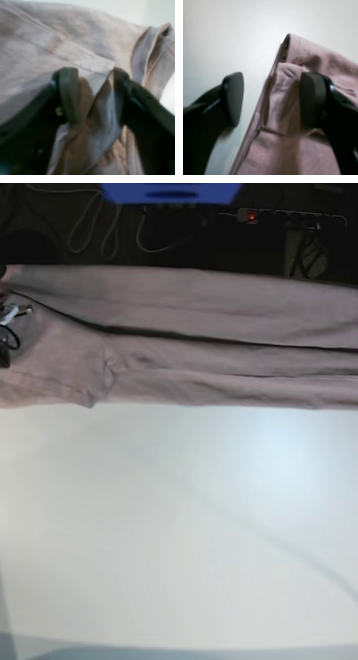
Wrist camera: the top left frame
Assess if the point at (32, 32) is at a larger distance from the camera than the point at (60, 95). yes
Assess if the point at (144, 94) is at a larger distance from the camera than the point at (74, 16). no
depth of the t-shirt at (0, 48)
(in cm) It's roughly 11.1 centimetres from the lens.
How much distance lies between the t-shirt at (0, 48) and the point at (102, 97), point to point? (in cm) Close to 9.1 centimetres.
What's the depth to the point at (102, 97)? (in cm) Maybe 10.7 centimetres.
